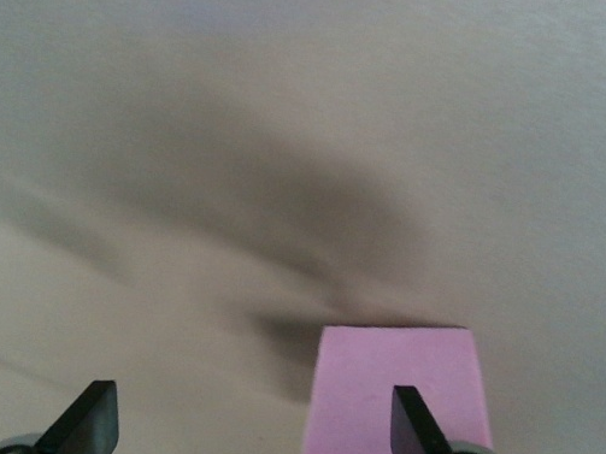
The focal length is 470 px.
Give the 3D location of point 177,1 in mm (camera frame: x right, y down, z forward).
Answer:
(-36, -65, 133)

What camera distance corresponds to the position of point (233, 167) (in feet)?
0.530

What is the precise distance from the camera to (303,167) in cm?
15.7

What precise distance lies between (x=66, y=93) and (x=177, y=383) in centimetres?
15.3

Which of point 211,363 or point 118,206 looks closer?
point 118,206

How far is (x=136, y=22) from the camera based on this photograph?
5.45 inches

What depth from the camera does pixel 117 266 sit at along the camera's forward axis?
0.649 feet

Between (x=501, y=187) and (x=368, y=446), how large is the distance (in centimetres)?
9.3

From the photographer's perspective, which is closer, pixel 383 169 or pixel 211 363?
pixel 383 169

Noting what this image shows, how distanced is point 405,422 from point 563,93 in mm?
102

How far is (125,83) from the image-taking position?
0.150 meters

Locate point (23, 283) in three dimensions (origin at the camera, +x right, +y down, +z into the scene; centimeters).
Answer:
(-13.2, 2.7, 21.4)

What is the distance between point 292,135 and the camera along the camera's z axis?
0.497 ft

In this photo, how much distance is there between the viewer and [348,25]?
0.130m

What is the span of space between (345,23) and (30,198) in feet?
0.460

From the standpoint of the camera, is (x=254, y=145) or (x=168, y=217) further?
(x=168, y=217)

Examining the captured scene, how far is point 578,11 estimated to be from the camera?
0.395ft

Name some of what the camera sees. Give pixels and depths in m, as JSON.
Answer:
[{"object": "loose pink block", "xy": [359, 401], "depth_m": 0.163}]
